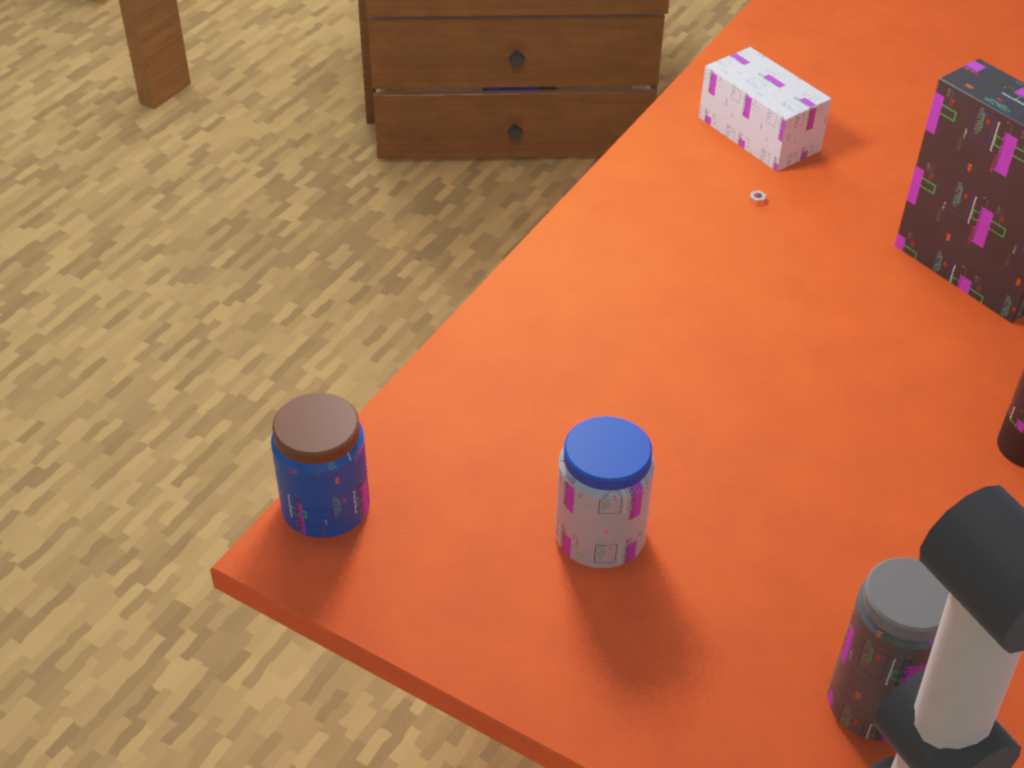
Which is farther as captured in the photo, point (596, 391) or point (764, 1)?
point (764, 1)

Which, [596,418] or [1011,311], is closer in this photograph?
[596,418]

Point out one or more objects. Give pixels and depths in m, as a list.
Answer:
- jar [604, 491]: 1.141 m

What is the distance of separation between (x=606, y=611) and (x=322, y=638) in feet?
0.789

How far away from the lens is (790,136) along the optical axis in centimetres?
159.9

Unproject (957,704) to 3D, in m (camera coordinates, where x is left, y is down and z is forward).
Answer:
(-0.280, 0.201, 0.877)

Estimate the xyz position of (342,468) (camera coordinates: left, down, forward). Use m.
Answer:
(0.142, 0.071, 1.172)

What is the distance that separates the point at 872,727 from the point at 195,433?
4.387 feet

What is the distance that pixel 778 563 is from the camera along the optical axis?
48.00 inches

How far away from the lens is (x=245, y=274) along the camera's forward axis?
2.425 meters

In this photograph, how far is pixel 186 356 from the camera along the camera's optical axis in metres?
2.278

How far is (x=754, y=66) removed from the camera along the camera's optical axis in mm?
1650

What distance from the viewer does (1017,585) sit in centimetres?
76.9

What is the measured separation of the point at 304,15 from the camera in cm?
303.9

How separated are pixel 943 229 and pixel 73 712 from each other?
4.020ft

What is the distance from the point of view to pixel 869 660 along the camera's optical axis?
40.60 inches

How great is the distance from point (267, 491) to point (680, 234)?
83.3cm

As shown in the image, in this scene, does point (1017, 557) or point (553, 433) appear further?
point (553, 433)
